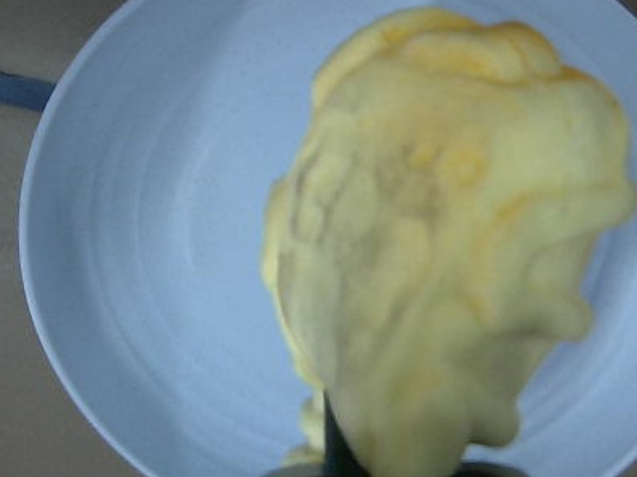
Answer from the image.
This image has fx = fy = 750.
[INFO] tool tip to the plate near 171,124 along axis: 7.3 centimeters
[INFO] claw alignment to the plate near 171,124: left by 5.8 centimeters, up by 6.1 centimeters
